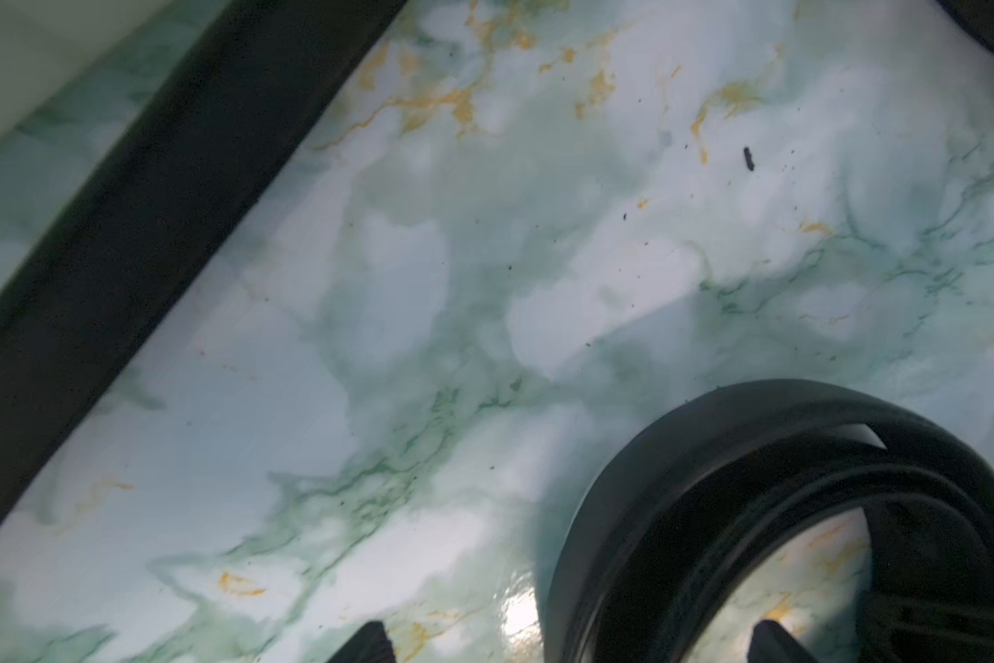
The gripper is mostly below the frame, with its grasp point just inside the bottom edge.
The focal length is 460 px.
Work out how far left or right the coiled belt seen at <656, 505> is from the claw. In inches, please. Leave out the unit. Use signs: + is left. -0.8
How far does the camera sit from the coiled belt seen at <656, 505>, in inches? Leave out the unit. 4.1
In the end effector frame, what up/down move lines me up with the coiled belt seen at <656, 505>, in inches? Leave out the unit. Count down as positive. -0.7
